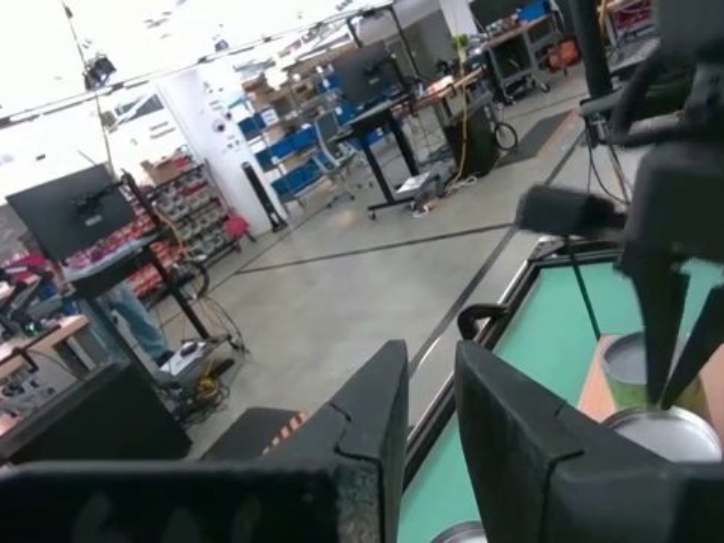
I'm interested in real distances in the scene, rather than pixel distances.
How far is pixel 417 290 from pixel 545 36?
4.321 metres

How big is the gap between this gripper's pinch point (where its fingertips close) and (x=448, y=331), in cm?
247.5

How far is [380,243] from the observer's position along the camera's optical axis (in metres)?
4.217

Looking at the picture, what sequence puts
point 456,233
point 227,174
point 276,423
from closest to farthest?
point 276,423
point 456,233
point 227,174

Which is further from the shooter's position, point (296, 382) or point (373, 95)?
point (373, 95)

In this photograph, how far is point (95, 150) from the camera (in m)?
4.866

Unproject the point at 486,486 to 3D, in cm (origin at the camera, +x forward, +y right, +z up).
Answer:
(8.1, 2.1, -3.6)

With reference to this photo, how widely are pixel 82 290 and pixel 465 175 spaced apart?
3.339 meters

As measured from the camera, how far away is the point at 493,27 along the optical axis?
5.340 meters

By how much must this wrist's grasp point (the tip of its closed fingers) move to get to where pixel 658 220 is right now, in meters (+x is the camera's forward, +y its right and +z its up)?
(0.069, 0.096, 0.039)

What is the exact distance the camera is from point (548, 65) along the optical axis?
6109mm

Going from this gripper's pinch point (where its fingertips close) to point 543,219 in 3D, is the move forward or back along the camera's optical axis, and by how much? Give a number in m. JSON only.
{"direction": "forward", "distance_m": 0.148}

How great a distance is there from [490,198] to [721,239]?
12.847 ft

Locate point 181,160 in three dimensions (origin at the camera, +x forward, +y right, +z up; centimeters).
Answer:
(565.7, -204.2, 126.0)

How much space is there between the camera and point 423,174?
4.867 metres

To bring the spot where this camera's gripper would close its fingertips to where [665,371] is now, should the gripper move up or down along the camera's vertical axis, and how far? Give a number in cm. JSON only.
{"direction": "down", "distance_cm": 3.1}

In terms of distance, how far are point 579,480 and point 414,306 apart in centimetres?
290.7

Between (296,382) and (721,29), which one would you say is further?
(296,382)

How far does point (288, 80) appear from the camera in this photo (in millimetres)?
5694

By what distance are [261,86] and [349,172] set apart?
1.398 metres

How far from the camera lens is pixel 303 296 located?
3969 millimetres

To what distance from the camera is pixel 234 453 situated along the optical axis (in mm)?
2360

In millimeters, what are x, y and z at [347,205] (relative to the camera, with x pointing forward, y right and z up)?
(5795, -163, 774)

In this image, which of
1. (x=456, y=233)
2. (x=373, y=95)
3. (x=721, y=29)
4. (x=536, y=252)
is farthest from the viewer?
(x=373, y=95)

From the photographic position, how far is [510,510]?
0.070 m

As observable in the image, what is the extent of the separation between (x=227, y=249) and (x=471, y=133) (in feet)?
10.419

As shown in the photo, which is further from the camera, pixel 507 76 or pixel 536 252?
pixel 507 76
